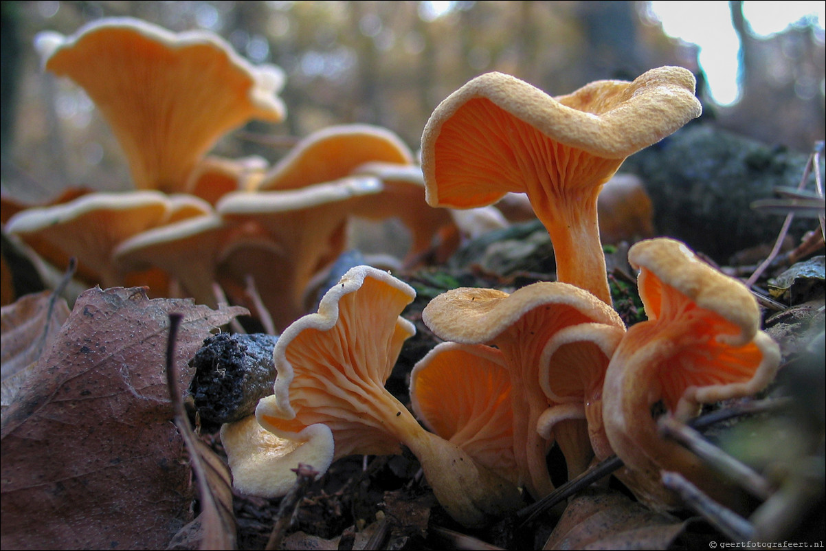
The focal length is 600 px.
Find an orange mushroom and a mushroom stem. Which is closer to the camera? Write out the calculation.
Orange mushroom: at (359, 397), depth ~ 11.7 cm
Mushroom stem: at (646, 433), depth ~ 9.0 cm
Depths: 9.0 < 11.7
Answer: mushroom stem
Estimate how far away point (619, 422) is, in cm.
8.9
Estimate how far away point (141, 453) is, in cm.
10.6
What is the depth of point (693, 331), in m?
0.091
